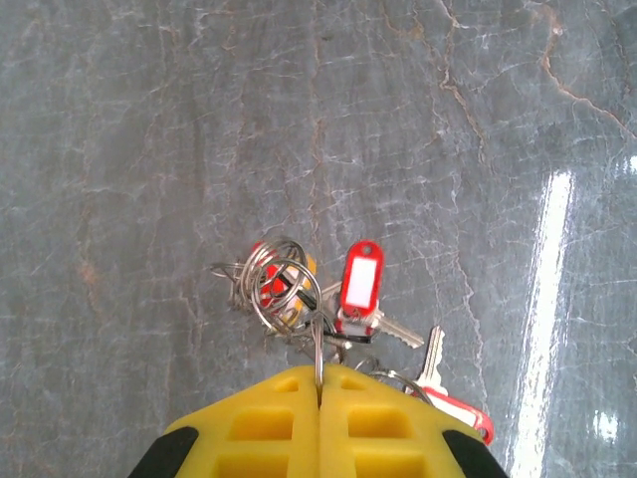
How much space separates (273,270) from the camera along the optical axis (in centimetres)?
24.8

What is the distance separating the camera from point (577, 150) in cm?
24.3

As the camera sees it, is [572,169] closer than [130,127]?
Yes

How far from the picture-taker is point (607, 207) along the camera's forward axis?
234 millimetres

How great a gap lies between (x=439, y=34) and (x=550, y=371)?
0.229m

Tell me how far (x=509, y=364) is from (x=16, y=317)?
1.069 feet

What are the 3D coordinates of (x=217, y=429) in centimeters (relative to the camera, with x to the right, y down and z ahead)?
(-1.6, 3.1, 6.4)

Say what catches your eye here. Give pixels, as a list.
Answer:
- keyring [282, 289]

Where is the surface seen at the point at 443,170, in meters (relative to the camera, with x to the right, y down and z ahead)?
(0.084, -0.045, 0.252)

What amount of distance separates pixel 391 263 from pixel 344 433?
0.615 ft

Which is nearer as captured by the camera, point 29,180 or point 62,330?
point 62,330

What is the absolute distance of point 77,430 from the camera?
9.86 inches

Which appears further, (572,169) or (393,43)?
(393,43)

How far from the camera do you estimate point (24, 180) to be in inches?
11.59

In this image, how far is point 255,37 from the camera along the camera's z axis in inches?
11.48

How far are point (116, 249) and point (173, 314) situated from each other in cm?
6.4

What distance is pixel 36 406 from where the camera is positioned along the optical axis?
10.14 inches

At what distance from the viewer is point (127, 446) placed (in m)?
0.244
